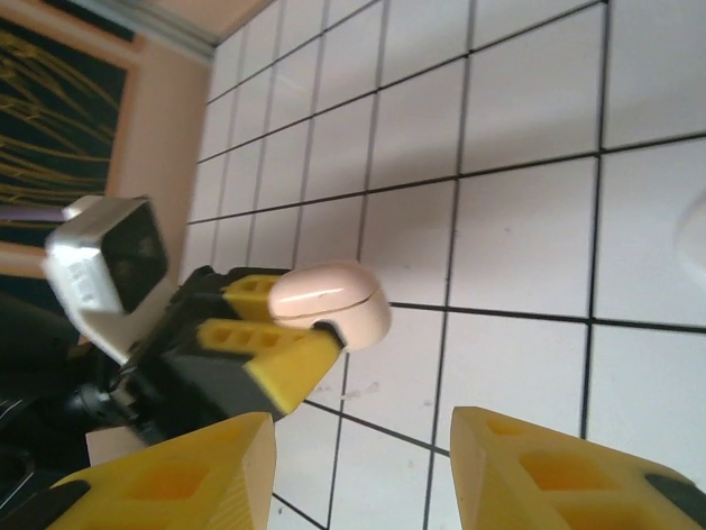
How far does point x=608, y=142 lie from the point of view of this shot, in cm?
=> 26.1 cm
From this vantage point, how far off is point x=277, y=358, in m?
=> 0.187 m
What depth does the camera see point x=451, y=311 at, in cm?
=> 32.3 cm
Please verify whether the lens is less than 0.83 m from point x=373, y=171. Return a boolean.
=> True
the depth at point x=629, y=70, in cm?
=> 25.9 cm
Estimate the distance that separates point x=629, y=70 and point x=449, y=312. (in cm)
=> 18.6 cm
